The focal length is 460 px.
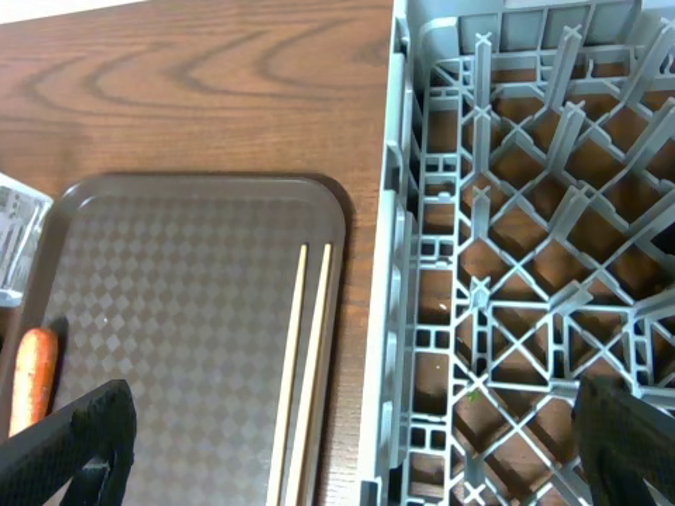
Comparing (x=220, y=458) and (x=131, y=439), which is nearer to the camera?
(x=131, y=439)

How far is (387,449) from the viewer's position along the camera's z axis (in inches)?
9.96

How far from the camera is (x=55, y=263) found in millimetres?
446

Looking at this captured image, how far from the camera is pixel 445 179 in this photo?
35.3 centimetres

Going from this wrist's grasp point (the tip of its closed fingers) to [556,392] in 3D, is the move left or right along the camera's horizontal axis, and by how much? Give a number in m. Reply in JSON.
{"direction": "right", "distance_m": 0.134}

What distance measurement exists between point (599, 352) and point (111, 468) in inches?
11.45

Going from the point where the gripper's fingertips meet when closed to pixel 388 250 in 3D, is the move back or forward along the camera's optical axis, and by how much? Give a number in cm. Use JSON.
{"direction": "forward", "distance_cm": 16.3}

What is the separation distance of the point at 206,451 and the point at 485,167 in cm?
30.6

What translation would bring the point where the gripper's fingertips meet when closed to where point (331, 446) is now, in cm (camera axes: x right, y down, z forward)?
(-0.8, 10.8, 24.2)

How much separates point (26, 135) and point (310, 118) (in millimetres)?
329

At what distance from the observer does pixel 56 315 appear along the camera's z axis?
0.433m

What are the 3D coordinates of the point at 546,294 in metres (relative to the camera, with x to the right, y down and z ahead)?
(0.143, 0.028, 0.306)

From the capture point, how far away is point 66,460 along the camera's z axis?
0.234 feet

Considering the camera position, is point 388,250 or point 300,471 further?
point 300,471

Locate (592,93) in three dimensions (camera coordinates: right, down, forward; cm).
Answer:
(19.6, -12.2, 33.8)

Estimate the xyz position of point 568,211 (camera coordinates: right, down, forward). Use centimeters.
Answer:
(13.5, -2.4, 25.9)

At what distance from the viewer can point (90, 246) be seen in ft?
1.451

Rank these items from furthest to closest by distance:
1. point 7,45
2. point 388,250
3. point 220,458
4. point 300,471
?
point 7,45 > point 220,458 > point 300,471 > point 388,250

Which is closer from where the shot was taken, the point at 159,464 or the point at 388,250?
the point at 388,250

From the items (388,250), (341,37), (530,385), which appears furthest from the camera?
(341,37)

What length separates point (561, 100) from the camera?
1.073 feet

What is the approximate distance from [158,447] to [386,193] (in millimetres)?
279

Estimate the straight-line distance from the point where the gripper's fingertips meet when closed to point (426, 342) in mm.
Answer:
240

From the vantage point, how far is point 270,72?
17.30 inches

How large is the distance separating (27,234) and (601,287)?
48.7 centimetres

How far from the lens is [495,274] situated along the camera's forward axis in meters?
0.328

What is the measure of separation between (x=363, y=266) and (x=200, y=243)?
0.150 meters
